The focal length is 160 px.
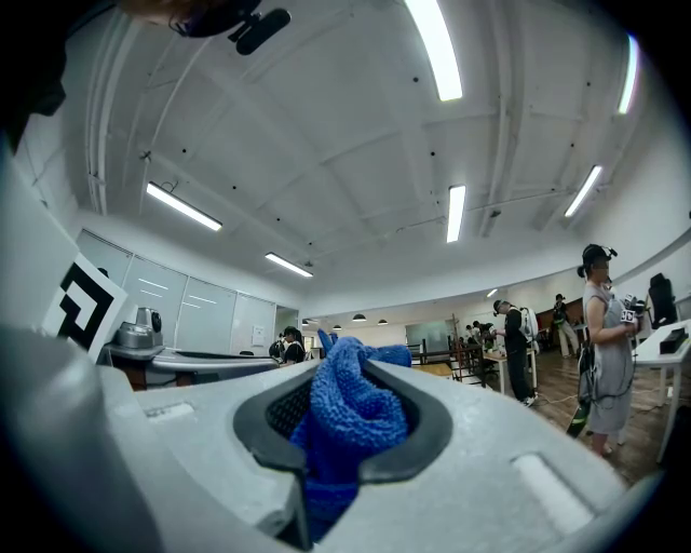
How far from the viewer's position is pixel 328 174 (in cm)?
224.4

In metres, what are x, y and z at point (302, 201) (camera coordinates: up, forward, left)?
(1.401, 2.706, 0.807)

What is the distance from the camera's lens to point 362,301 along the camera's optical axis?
4117 millimetres

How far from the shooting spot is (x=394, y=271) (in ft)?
13.005

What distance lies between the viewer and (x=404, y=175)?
2.229 m

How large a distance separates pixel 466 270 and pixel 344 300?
3079 mm

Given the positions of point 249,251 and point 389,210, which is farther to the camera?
point 249,251

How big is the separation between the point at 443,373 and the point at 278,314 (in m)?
4.082

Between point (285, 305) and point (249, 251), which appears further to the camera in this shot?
point (285, 305)

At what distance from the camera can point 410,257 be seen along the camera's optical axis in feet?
12.712

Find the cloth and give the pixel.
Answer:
(351,416)

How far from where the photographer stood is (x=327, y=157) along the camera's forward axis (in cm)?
197.6

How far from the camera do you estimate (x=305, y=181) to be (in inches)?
92.13

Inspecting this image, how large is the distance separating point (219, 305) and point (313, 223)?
8.327ft

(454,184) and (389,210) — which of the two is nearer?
(454,184)

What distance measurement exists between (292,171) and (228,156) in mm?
990

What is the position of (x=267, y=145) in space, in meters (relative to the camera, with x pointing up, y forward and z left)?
(1.813, 1.704, 1.088)

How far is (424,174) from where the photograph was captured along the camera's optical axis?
2.148 metres
